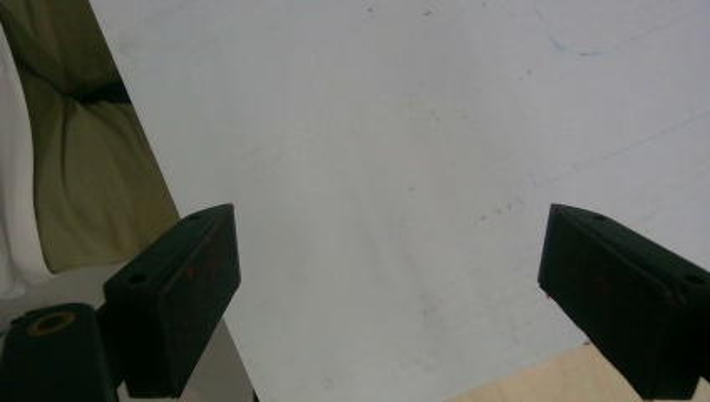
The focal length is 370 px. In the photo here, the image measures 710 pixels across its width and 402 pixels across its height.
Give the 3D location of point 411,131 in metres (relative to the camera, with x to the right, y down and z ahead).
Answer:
(0.042, -0.051, 0.269)

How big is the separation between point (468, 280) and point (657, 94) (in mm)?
198

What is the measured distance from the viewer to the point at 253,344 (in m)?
0.271

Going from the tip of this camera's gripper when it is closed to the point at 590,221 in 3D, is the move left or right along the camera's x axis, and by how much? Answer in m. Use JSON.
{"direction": "right", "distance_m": 0.046}

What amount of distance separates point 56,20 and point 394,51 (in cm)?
36.3

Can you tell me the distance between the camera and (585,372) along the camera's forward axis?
273 millimetres

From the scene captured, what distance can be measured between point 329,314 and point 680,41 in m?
0.330

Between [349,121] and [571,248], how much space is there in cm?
20.3

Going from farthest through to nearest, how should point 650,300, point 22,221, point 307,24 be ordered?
point 22,221 → point 307,24 → point 650,300

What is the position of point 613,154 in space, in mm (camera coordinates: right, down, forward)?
(194, -34, 270)

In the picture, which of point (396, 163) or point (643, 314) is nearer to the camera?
point (643, 314)

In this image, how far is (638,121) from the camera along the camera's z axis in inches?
10.62

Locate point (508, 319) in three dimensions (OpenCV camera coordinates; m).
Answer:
(0.115, 0.089, 0.272)

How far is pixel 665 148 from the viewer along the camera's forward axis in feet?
0.887

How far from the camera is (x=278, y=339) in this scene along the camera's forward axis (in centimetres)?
27.1

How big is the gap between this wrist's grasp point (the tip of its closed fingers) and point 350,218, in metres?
0.159

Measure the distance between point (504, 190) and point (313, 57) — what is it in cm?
17.2

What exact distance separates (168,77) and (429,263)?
9.35 inches

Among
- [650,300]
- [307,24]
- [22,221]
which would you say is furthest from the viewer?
[22,221]

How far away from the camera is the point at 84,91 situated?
0.436m

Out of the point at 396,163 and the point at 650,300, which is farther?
the point at 396,163

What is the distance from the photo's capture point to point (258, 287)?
0.889ft

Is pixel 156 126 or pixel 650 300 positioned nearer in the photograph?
pixel 650 300

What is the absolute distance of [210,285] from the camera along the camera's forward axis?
81mm

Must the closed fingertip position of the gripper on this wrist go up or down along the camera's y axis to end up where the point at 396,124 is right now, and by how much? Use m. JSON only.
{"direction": "up", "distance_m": 0.062}

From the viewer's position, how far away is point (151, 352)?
6.4 cm

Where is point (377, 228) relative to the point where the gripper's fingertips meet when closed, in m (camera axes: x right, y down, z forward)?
(0.008, 0.014, 0.158)
